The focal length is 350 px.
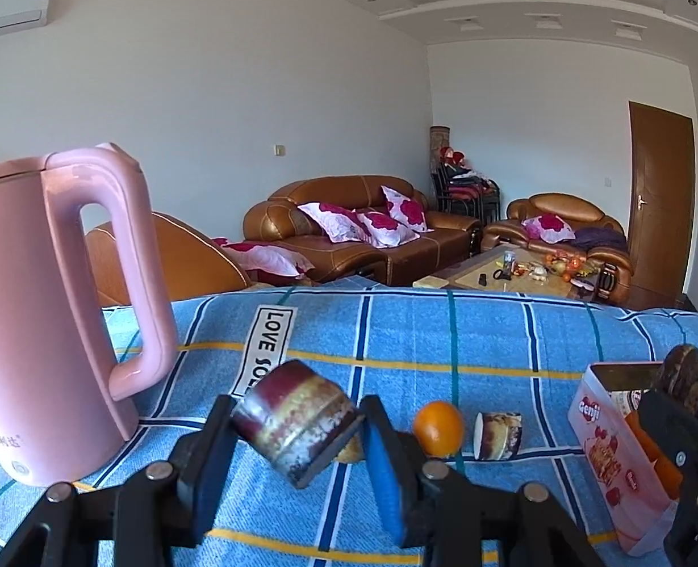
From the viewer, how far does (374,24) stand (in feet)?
10.134

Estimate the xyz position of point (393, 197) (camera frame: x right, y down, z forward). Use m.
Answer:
(0.409, -0.770, 3.056)

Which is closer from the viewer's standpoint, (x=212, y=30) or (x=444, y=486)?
(x=444, y=486)

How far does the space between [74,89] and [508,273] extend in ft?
8.576

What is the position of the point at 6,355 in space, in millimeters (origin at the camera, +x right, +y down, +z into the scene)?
(-194, 36, 123)

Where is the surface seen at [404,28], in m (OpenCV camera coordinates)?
(0.812, -3.143, 3.399)

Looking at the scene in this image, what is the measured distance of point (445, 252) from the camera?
2.751 metres

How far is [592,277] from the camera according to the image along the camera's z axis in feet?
5.698

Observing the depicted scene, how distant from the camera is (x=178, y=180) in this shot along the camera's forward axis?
199.0cm

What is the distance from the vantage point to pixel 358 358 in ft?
0.910

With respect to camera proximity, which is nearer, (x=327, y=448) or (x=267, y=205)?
(x=327, y=448)

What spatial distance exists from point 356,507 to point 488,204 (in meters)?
4.022

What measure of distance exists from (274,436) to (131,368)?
164mm

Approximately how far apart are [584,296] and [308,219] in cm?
175.1

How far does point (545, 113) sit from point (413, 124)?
65.60 inches

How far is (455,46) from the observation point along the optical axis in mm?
3668

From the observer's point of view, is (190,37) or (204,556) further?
(190,37)

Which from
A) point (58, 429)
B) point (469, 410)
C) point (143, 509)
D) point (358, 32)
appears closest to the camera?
point (143, 509)

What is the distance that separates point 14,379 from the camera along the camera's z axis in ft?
0.414

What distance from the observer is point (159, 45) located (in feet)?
5.366

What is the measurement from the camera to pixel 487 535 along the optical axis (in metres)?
0.061

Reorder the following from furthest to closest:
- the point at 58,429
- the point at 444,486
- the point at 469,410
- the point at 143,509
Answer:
the point at 469,410, the point at 58,429, the point at 444,486, the point at 143,509

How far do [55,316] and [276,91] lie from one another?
276.1cm
